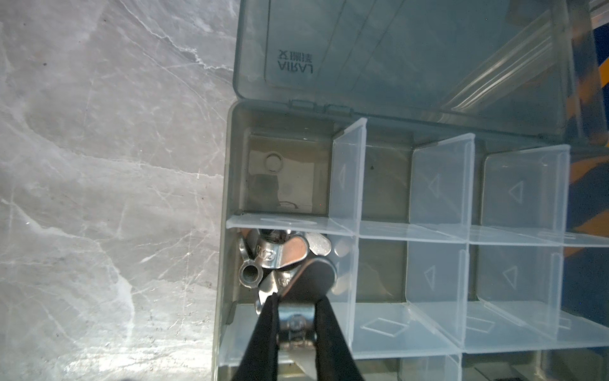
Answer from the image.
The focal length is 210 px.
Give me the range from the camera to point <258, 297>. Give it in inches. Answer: 6.0in.
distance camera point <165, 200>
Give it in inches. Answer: 6.3in.
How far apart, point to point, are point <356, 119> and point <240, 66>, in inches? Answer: 3.9in.
